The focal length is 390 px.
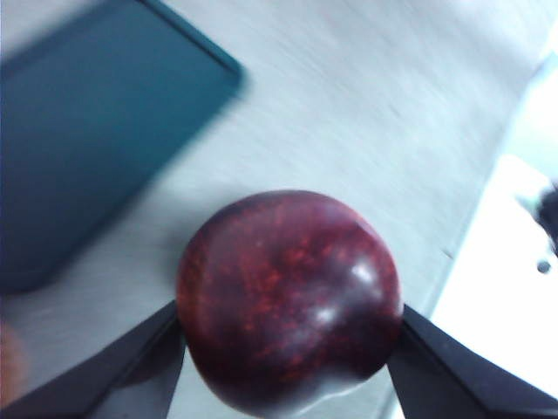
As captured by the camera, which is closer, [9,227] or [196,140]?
[9,227]

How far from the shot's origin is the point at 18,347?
0.844ft

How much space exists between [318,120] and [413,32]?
0.19 metres

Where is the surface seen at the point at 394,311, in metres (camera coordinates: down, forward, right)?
(0.023, 0.092, 0.025)

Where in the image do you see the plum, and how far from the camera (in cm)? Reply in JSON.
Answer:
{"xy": [289, 299], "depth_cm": 8.2}

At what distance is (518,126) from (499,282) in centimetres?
20.0

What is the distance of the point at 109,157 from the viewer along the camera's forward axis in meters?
0.32

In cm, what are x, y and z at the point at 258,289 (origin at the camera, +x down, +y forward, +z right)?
(1.7, 8.3, -0.6)

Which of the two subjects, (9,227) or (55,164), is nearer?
(9,227)

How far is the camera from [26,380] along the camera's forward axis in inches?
9.89

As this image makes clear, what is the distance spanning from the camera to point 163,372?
10.1cm

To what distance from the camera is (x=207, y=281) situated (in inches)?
3.38

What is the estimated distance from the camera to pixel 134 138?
329 mm

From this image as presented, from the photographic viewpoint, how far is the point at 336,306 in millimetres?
84

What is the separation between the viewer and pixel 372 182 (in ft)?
1.25

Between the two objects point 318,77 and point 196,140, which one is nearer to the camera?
point 196,140

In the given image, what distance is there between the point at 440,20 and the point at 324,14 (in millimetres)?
158

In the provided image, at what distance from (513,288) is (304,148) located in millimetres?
241
